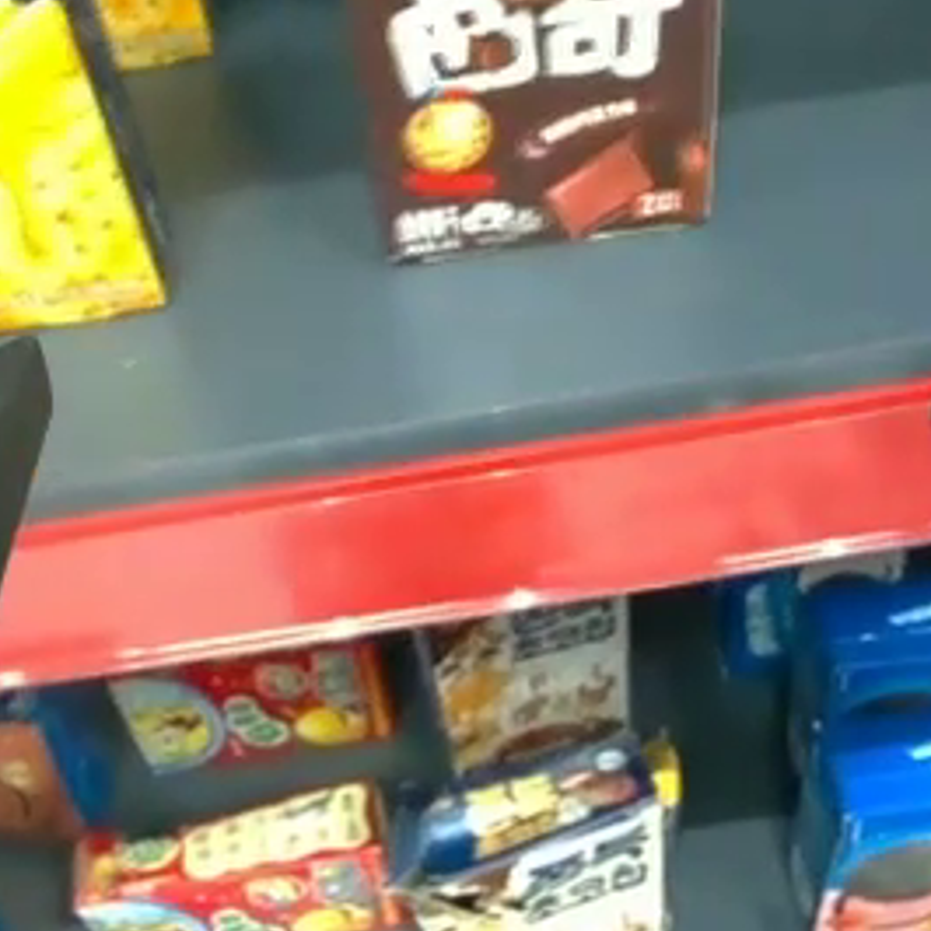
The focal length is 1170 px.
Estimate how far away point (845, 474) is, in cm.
28.0
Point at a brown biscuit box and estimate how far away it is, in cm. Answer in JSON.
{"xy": [530, 15], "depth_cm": 27.8}
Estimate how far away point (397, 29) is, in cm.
27.9
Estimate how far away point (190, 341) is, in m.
0.313
